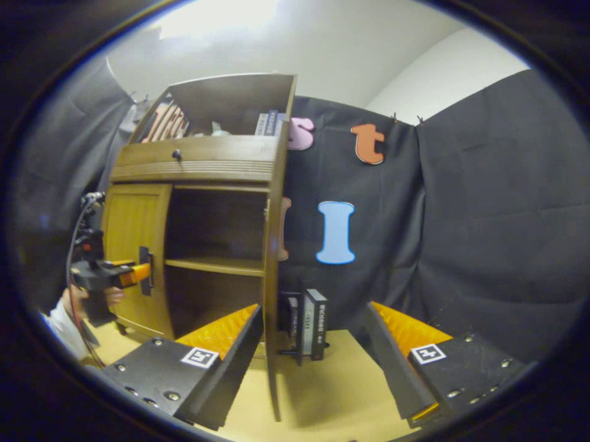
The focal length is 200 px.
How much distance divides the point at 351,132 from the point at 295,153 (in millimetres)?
324

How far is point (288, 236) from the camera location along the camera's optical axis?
730 millimetres

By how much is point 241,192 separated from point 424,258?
2.676 ft

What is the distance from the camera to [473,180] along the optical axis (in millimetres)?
557

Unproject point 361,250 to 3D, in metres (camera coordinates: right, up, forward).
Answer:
(0.272, -0.139, 0.762)

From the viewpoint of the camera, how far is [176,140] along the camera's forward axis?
402mm

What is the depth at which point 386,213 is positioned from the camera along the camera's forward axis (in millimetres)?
791

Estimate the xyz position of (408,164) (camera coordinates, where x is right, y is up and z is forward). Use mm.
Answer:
(568, 335, 842)

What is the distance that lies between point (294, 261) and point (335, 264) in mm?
167

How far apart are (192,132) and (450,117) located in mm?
1328

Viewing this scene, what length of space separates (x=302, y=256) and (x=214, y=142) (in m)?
0.533

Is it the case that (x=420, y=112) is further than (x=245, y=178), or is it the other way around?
(x=420, y=112)

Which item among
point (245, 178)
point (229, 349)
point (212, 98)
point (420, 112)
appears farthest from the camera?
point (420, 112)

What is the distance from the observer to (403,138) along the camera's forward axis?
0.896 meters

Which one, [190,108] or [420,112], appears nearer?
[190,108]

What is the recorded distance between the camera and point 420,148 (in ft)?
2.836

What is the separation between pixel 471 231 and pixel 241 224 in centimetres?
94.0

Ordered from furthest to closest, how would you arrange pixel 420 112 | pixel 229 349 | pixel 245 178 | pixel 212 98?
1. pixel 420 112
2. pixel 212 98
3. pixel 245 178
4. pixel 229 349

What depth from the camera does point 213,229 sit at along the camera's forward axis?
28.83 inches

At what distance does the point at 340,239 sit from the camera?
75.3 centimetres

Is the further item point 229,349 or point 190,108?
point 190,108

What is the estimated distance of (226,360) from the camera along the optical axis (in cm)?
6.8

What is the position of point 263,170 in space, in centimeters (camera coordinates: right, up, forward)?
(-7.5, 13.7, 45.1)
